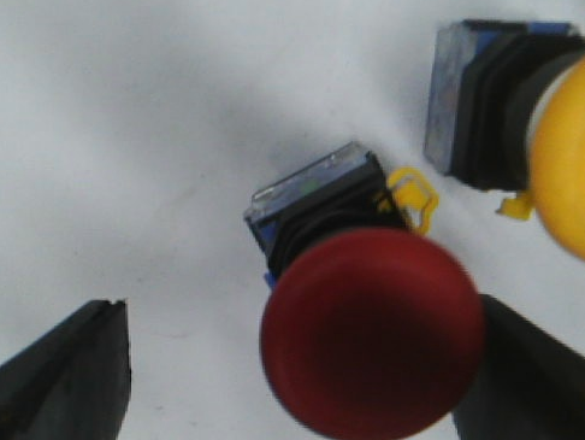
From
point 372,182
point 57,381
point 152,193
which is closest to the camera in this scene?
point 57,381

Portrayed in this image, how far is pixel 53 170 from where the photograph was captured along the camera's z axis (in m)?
0.160

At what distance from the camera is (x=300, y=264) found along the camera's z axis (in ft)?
0.348

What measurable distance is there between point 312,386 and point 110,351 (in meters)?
0.036

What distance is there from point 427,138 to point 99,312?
0.328ft

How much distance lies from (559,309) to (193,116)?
0.410 ft

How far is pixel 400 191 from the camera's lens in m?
0.168

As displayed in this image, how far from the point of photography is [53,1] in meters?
0.147

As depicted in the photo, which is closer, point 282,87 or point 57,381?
point 57,381

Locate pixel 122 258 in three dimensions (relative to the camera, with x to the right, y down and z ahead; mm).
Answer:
(-49, 11, 170)

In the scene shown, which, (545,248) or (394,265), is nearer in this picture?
(394,265)

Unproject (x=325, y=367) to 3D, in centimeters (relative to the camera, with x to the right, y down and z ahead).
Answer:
(0.6, 2.5, 10.4)

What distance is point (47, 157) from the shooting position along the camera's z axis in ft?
0.522

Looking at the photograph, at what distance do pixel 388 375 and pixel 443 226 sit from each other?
0.079m

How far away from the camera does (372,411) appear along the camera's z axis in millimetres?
106

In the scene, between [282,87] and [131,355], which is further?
[131,355]

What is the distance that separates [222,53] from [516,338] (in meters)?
0.100

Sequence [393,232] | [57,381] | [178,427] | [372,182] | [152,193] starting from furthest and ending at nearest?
[178,427]
[152,193]
[372,182]
[393,232]
[57,381]

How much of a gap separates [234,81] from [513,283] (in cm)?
10.3

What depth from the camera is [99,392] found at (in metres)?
0.100

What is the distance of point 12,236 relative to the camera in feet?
0.543

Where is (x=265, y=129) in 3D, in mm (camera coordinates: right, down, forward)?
(-7, -25, 161)

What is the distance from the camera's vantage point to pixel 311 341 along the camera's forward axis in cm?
10.3
